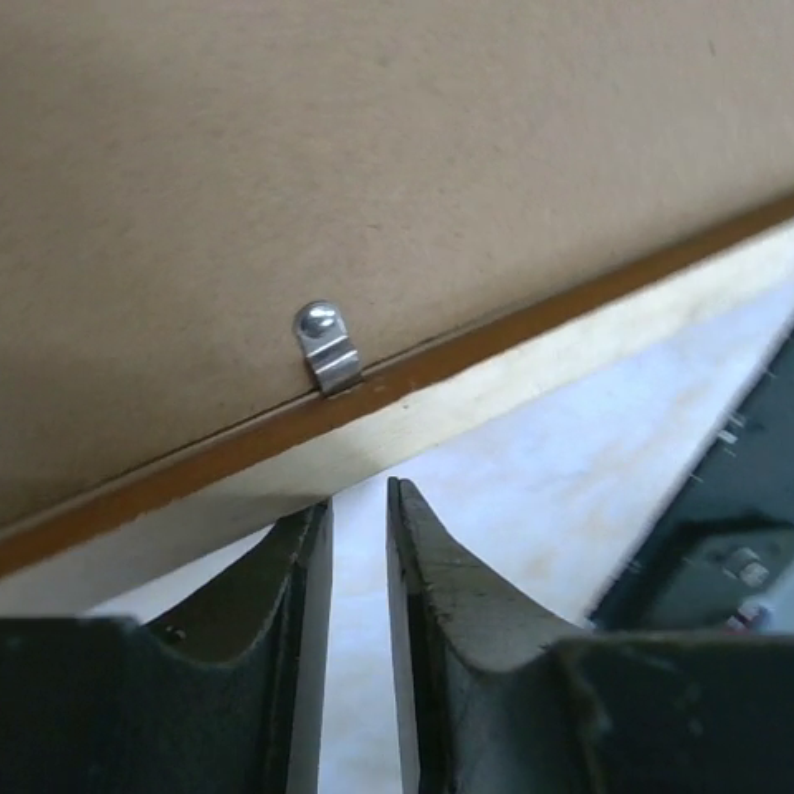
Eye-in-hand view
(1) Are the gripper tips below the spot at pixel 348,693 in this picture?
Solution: No.
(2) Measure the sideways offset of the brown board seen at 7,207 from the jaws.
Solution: Close to 4.5 centimeters left.
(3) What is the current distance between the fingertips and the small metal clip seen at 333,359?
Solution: My estimate: 3.4 centimeters.
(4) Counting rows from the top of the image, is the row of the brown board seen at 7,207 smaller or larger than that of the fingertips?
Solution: The row number is smaller for the brown board seen at 7,207.
